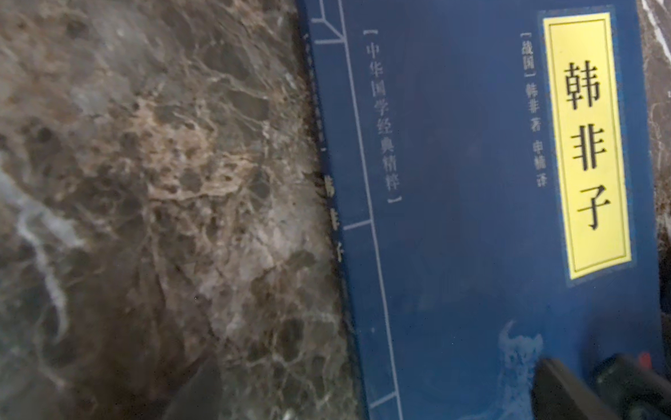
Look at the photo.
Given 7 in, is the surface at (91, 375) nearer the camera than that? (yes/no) Yes
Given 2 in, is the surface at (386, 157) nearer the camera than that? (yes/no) No
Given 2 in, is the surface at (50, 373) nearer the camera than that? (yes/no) No
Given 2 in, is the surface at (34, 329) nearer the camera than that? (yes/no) No
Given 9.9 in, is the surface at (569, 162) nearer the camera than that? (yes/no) Yes
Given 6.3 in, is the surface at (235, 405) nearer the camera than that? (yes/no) Yes
